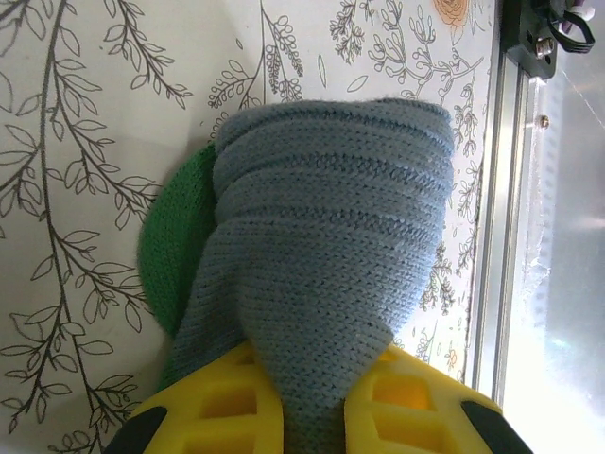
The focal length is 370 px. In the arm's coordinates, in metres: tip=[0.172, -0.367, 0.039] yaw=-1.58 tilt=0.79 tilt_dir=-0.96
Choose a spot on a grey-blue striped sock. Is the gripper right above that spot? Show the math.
Grey-blue striped sock: pixel (321, 236)
Going straight down, the gripper lands at: (255, 336)
Offset right in the image ≈ -0.014 m, after correcting for the viewing angle (in raw pixels, the point is right of the landing spot)
Offset up in the image ≈ 0.034 m
Image right, in the arm's axes = (cos(yaw), sin(yaw)) = (cos(-1.58), sin(-1.58)) = (-0.009, -1.000)
Image up, in the arm's axes = (-sin(yaw), cos(yaw)) = (1.000, -0.009)
Move = offset right · image right + offset up · image up = -0.014 · (-0.009, -1.000) + 0.034 · (1.000, -0.009) = (0.034, 0.014) m
Goal = tip + move = (0.172, -0.367) + (0.034, 0.014) = (0.206, -0.353) m
Length of the move = √(0.034² + 0.014²) = 0.037 m
Lined up (within 0.02 m)? 0.037 ≥ 0.02, so no
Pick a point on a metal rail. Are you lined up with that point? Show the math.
Metal rail: pixel (496, 236)
Going straight down, the gripper lands at: (255, 336)
Offset right in the image ≈ 0.180 m
Offset up in the image ≈ 0.023 m
Image right, in the arm's axes = (cos(yaw), sin(yaw)) = (cos(-1.58), sin(-1.58)) = (-0.009, -1.000)
Image up, in the arm's axes = (-sin(yaw), cos(yaw)) = (1.000, -0.009)
Move = offset right · image right + offset up · image up = 0.180 · (-0.009, -1.000) + 0.023 · (1.000, -0.009) = (0.021, -0.180) m
Goal = tip + move = (0.172, -0.367) + (0.021, -0.180) = (0.193, -0.547) m
Length of the move = √(0.021² + (-0.180)²) = 0.181 m
Lined up (within 0.02 m)? 0.181 ≥ 0.02, so no
